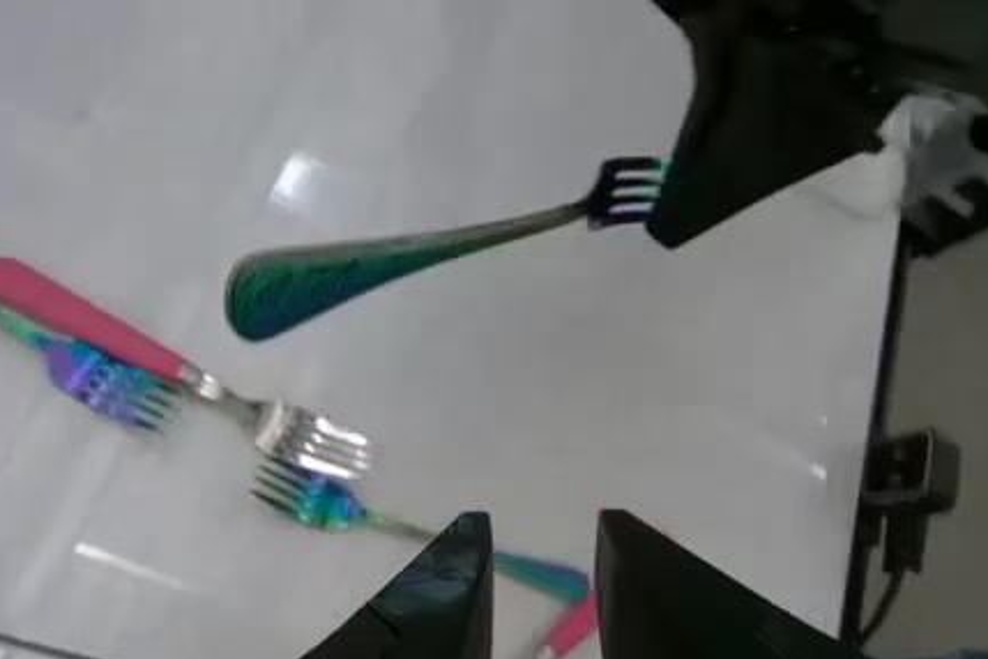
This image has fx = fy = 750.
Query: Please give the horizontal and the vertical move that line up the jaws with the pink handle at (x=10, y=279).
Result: Left: 21 cm, up: 0 cm.
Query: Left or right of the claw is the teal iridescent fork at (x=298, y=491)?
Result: Left.
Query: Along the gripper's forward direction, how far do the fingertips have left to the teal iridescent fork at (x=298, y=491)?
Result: Approximately 22 cm.
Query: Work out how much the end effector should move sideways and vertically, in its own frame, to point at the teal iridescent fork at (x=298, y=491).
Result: Left: 9 cm, down: 9 cm.
